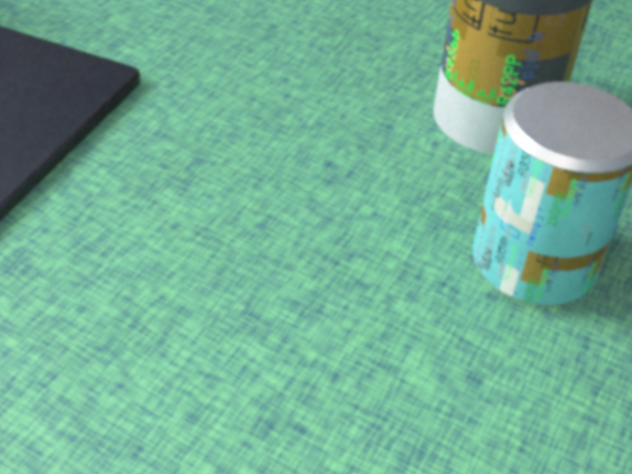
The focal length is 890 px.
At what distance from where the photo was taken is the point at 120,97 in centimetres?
63.0

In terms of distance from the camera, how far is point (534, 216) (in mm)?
471

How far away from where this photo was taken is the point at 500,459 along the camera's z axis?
0.449 m

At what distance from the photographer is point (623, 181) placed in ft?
1.491

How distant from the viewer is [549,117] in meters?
0.464

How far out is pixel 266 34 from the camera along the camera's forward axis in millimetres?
707

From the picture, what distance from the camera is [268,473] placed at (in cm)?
43.7

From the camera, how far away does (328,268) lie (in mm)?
532

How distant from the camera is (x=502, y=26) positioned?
543 mm
